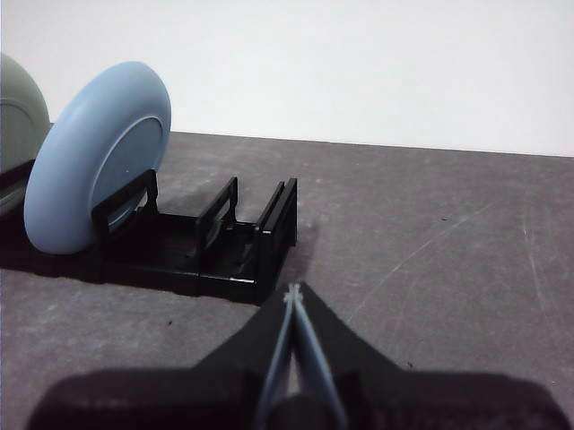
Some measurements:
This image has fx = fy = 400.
the spot at 101,205 → the spot at 433,151 length (inches) ... 23.4
line length the spot at 494,224 to the spot at 214,356 (inches) ... 19.7
distant one of the spot at 191,107, the spot at 494,224 ... spot at 191,107
distance camera to the spot at 526,231 (inches) ... 19.4
est. distance the spot at 191,107 to the spot at 430,252 (inches) ... 22.9
the spot at 430,252 observed depth (inches) ... 17.7
